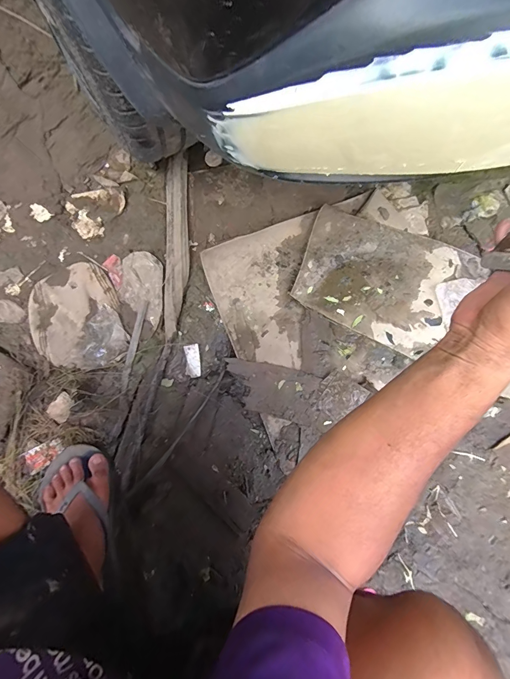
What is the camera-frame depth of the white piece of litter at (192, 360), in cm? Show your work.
Edge pixels: (190, 344), (194, 378)
Actual size across the line of sight ≈ 7.2 cm
Size in pixels = √((194 - 190)² + (378 - 344)²) = 34 px
Focal length ≈ 330 px
Distance from the camera = focal length × actual size / size in pixels = 330 × 7.2 / 34 = 69.9 cm
